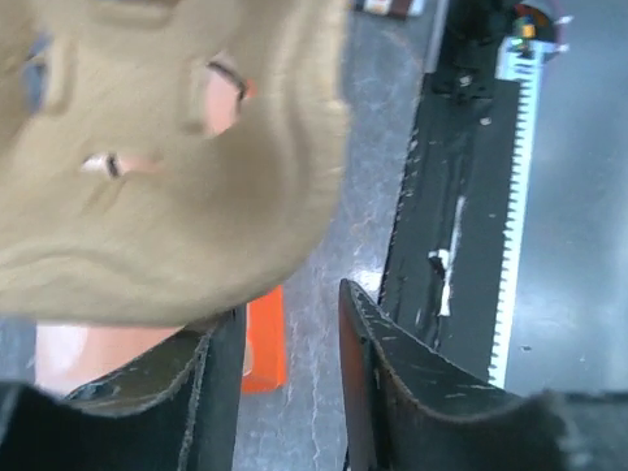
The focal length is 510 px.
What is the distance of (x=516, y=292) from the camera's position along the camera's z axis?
517 millimetres

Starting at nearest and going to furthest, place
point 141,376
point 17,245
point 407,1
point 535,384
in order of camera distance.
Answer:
point 141,376, point 17,245, point 535,384, point 407,1

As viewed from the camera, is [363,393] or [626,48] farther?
[626,48]

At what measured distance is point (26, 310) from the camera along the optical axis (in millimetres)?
102

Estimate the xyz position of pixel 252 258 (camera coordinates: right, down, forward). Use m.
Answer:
(-0.012, 0.005, 0.103)

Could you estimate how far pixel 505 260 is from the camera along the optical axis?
0.527m

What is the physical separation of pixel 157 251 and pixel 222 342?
0.077ft

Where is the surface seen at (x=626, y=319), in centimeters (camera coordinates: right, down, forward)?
(30.4, 8.2, 50.5)

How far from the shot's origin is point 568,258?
1.725 ft

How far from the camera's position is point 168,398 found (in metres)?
0.067

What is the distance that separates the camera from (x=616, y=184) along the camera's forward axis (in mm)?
548

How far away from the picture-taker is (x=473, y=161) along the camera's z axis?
561mm

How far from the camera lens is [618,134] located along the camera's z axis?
566 mm

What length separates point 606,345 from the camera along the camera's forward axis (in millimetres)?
498

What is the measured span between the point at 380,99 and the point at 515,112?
152mm

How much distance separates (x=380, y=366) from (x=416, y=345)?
0.53 inches

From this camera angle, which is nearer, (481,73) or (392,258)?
(392,258)

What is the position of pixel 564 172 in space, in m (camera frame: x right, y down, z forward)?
(0.270, -0.068, 0.555)

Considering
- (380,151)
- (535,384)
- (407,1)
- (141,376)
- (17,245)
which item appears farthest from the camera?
(407,1)

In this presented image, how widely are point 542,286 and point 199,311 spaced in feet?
1.592

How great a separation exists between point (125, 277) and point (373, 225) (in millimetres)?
454

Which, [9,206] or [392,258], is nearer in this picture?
[9,206]

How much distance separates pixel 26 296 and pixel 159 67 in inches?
2.40
